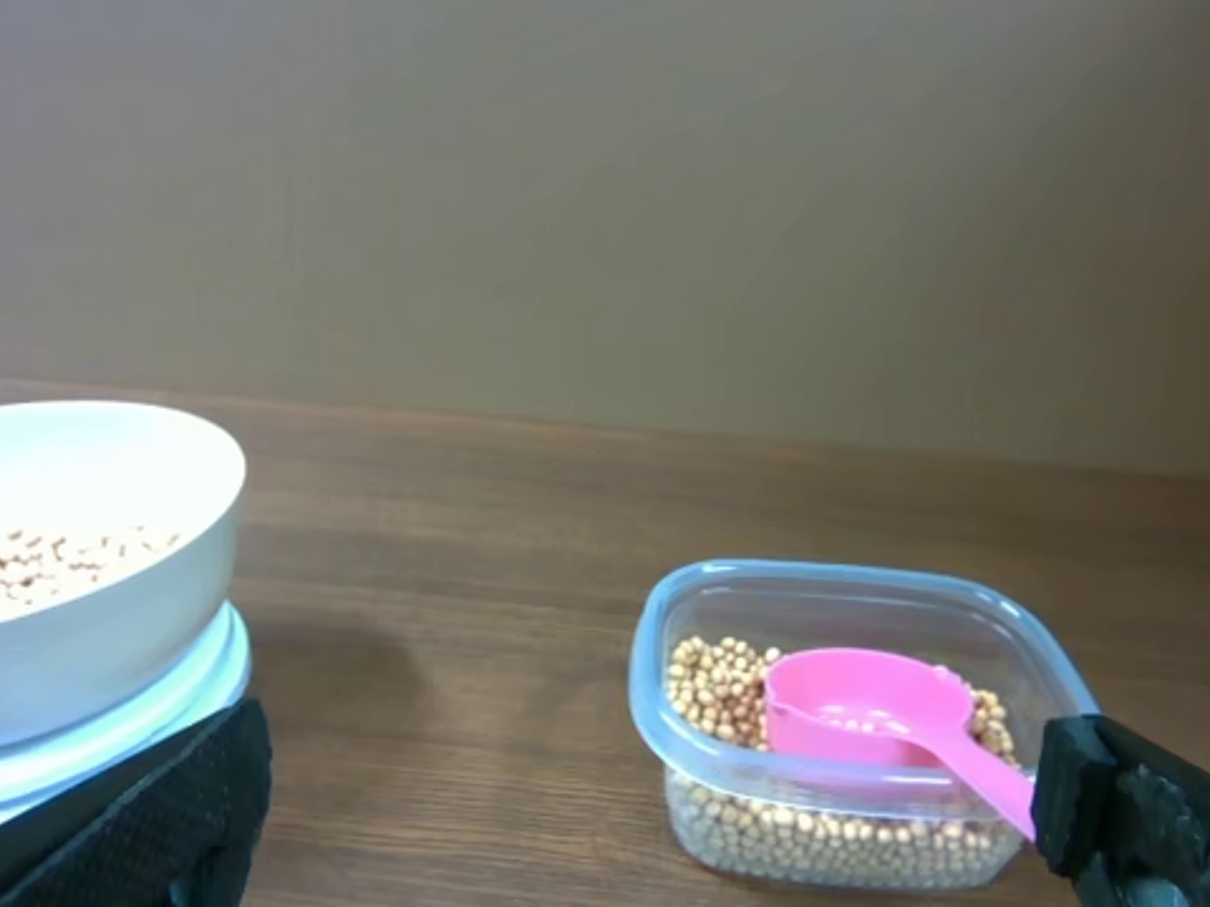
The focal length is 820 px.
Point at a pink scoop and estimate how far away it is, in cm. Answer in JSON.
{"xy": [863, 706], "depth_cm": 31.9}
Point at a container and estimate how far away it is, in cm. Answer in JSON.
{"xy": [780, 817], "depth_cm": 26.3}
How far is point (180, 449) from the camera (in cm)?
35.4
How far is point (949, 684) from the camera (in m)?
0.308
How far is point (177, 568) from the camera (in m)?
0.270
